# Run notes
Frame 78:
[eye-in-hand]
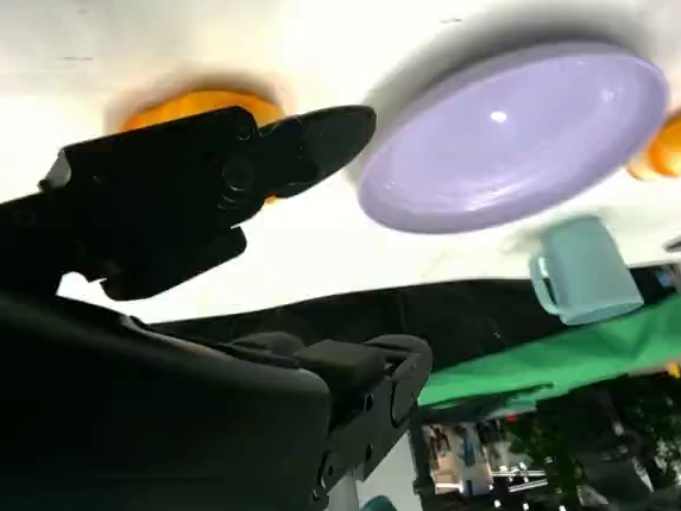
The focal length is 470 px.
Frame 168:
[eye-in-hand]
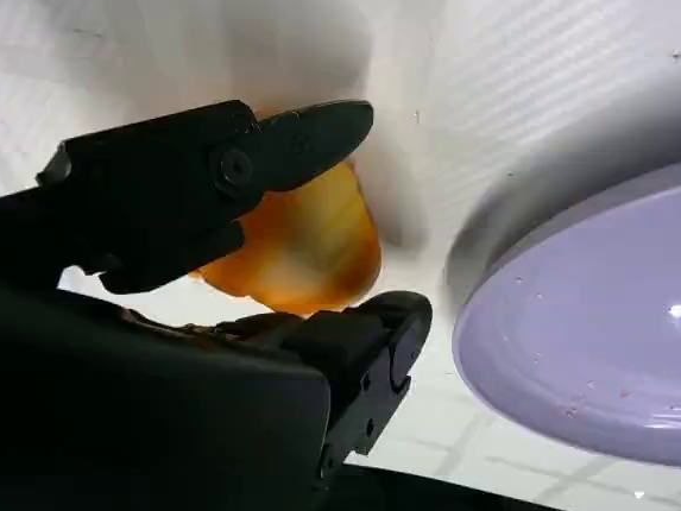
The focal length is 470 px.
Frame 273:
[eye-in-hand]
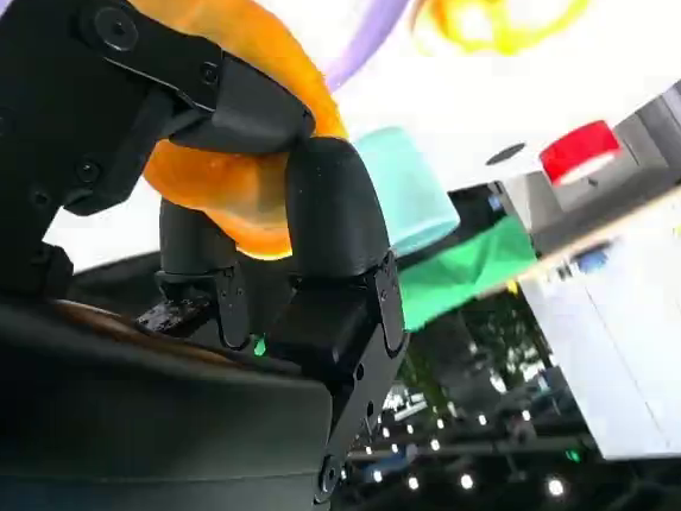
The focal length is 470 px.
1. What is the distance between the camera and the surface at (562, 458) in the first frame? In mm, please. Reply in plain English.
I'd estimate 4542mm.
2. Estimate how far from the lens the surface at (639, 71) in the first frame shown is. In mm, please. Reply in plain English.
That's 250mm.
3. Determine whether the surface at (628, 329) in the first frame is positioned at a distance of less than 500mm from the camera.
No
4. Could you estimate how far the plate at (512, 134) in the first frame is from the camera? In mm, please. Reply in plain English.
Close to 317mm.
